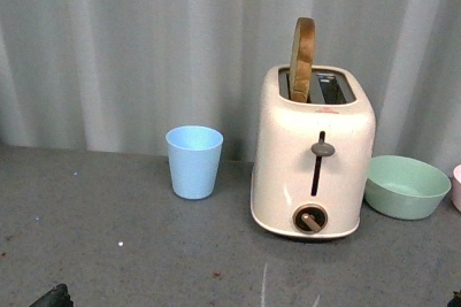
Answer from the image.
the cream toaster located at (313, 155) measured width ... 126 mm
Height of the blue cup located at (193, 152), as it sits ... 87 mm
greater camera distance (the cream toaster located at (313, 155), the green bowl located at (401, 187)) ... the green bowl
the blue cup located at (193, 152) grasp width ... 67 mm
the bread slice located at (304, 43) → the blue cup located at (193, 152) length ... 189 mm
